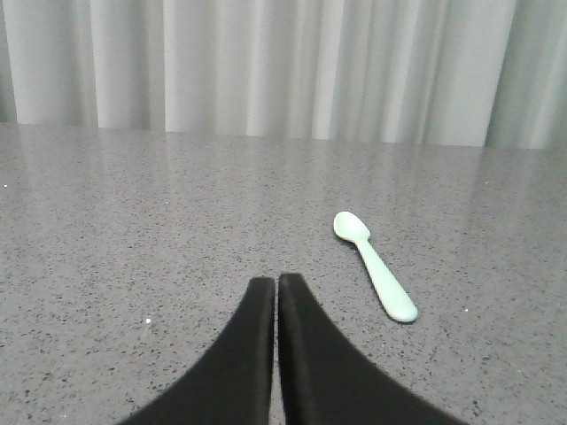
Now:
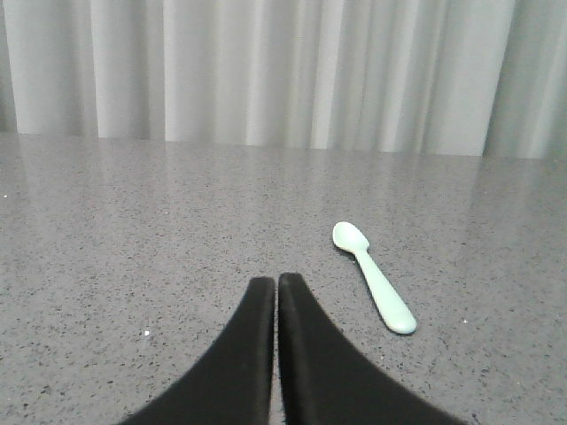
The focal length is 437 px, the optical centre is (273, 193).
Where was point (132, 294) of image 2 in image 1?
[133, 282]
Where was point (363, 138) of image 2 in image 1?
[364, 129]
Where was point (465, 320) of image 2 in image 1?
[466, 309]
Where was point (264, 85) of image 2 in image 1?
[265, 75]
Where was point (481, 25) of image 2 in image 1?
[484, 14]
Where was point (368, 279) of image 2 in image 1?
[370, 268]
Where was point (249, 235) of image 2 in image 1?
[250, 225]
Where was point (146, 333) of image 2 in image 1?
[148, 321]
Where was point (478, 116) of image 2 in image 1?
[480, 107]
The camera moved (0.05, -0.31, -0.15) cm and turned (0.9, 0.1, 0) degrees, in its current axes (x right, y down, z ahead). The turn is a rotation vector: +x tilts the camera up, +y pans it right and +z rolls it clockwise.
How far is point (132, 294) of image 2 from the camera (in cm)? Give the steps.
Same point in image 1: (133, 282)
Lens distortion: small
Without the rotation = (133, 282) rotated by (-0.9, -0.1, 0) degrees = (132, 289)
Shift in y = 289 - 294 = -5 px, too small to triangulate
Estimated depth ≈ 33.1 cm
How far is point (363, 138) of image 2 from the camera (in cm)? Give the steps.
Same point in image 1: (364, 129)
Lens distortion: small
Without the rotation = (364, 129) rotated by (-0.9, -0.1, 0) degrees = (363, 136)
Shift in y = 136 - 138 = -2 px, too small to triangulate
Estimated depth ≈ 81.6 cm
